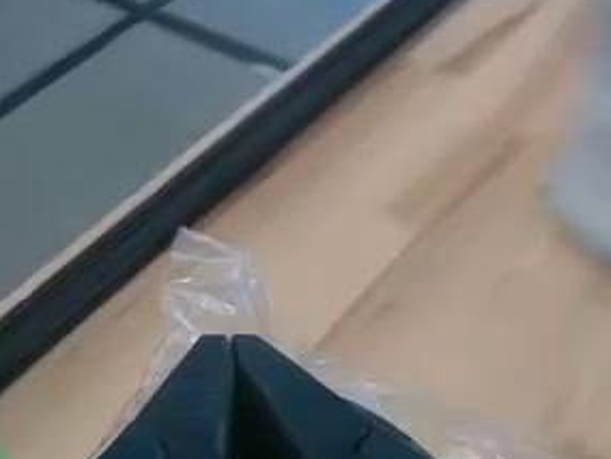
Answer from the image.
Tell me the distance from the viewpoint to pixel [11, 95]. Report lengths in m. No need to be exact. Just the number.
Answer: 2.0
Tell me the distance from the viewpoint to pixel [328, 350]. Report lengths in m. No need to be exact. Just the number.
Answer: 0.3
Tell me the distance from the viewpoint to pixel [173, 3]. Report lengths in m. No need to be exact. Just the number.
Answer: 2.2
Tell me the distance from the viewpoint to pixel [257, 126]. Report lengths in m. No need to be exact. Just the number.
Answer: 0.4
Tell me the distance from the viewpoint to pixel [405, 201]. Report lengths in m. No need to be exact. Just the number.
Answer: 0.4
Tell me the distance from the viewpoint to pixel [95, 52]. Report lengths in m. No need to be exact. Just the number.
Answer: 2.1
